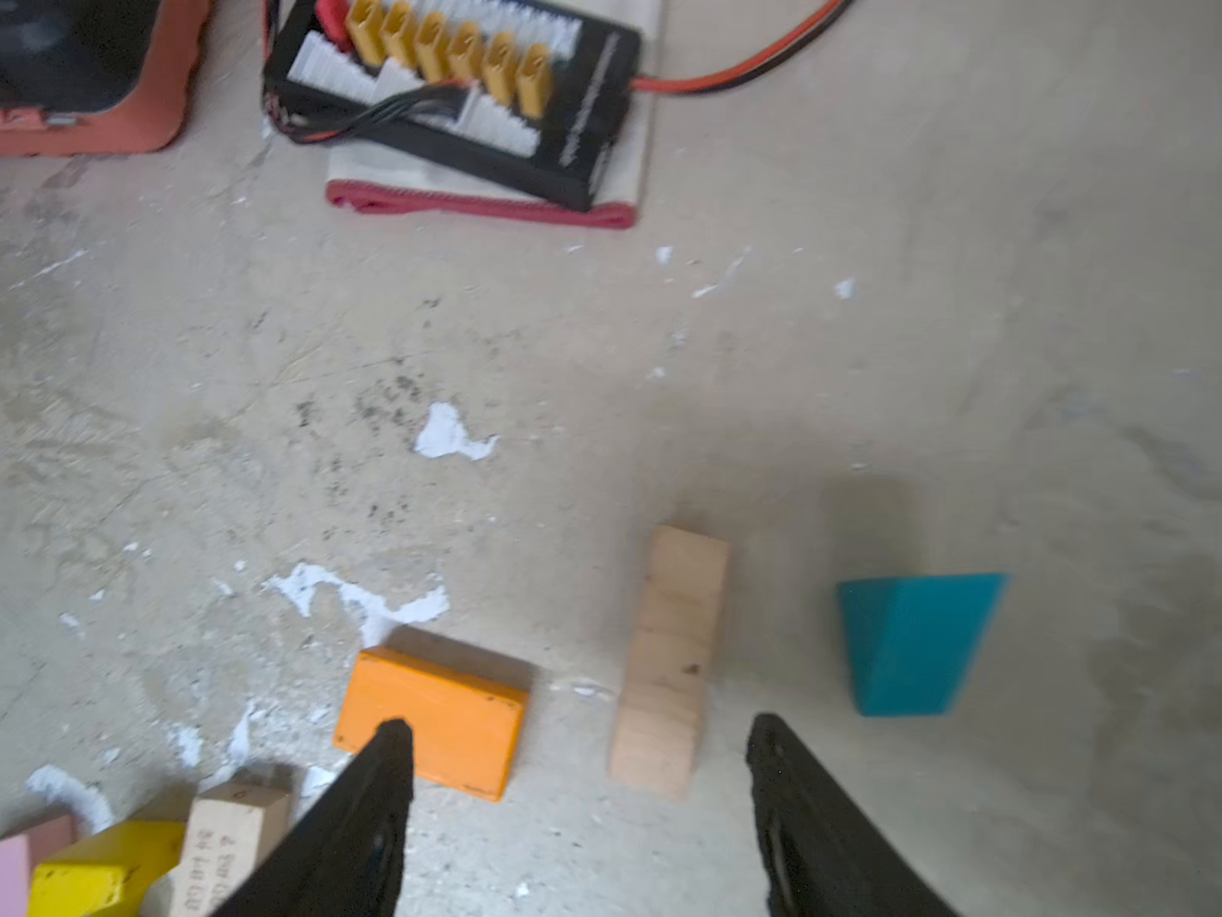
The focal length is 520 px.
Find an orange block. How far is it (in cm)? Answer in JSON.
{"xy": [459, 711], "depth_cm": 16.5}
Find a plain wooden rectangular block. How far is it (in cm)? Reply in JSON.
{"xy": [663, 698], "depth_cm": 16.0}
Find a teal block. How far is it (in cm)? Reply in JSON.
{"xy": [917, 622], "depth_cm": 14.7}
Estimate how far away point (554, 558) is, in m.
0.187
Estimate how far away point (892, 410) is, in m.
0.191
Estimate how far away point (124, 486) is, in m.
0.206
